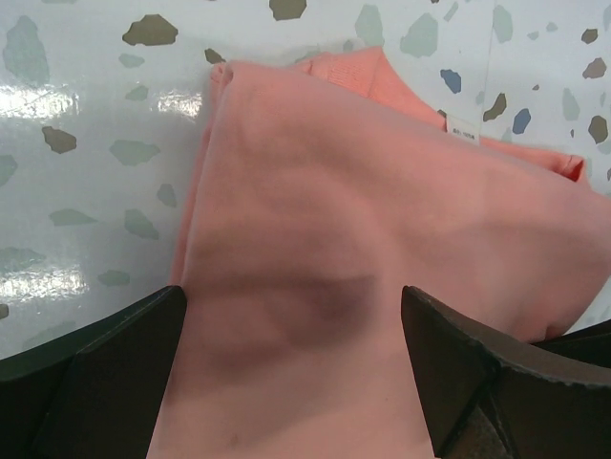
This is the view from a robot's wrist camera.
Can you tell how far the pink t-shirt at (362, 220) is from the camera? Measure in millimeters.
157 millimeters.

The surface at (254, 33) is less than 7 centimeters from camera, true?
No.

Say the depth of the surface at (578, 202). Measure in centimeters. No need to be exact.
19 centimeters.

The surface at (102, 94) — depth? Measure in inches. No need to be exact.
5 inches.

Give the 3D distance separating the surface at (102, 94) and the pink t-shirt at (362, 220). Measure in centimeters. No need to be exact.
11 centimeters.

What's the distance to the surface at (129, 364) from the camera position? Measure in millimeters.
102 millimeters.

